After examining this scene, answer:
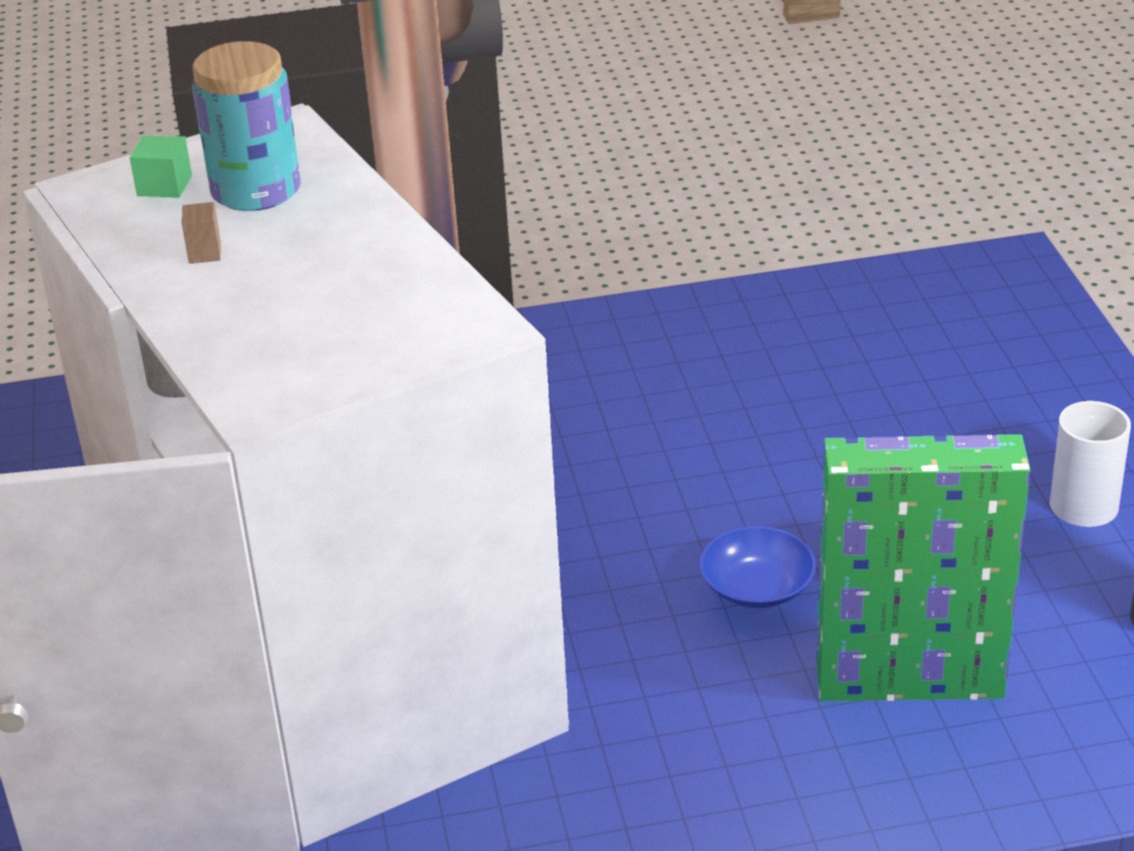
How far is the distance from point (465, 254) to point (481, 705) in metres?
1.76

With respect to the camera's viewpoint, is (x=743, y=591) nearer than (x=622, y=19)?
Yes

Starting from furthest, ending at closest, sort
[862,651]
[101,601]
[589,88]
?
[589,88]
[862,651]
[101,601]

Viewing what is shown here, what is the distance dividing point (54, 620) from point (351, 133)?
183.6cm

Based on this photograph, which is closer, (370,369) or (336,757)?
(370,369)

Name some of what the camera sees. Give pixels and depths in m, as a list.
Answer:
- bowl (757, 566): 2.238 m
- box (919, 566): 1.971 m

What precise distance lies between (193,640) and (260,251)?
1.210 feet

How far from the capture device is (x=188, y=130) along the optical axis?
341.5 cm

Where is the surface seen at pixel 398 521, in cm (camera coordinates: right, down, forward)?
(-14.4, 8.2, 180.9)

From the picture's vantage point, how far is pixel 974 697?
2070 mm

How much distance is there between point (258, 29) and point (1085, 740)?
205.6 cm

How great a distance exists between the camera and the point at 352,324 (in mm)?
1822

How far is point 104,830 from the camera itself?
6.259 feet

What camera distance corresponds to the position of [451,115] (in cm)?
349.0

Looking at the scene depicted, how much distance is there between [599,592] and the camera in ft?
7.29

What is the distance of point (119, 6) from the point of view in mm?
5220

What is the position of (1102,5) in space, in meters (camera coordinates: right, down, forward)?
(1.259, -0.988, 4.987)

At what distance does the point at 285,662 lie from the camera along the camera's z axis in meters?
1.83
